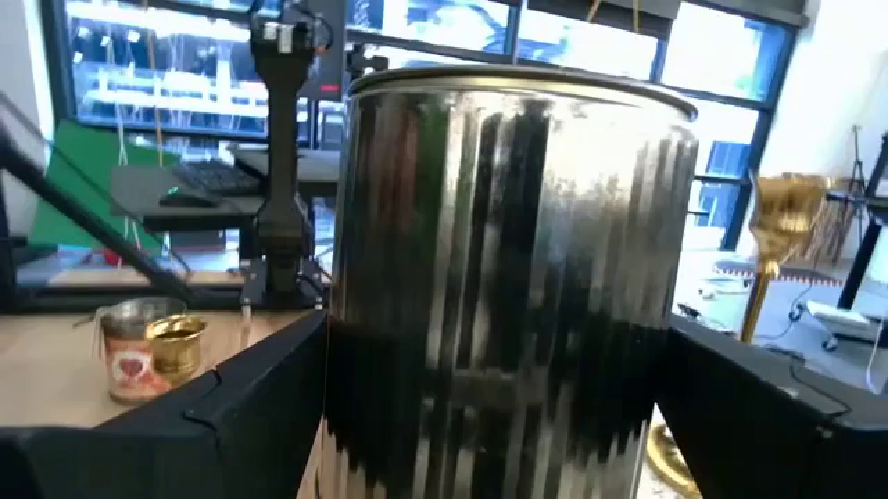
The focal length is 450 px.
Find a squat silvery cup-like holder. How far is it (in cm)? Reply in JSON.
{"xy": [507, 250], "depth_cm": 6.9}
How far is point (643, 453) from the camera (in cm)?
8.9
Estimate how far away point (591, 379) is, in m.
0.074
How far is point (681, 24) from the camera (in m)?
4.267
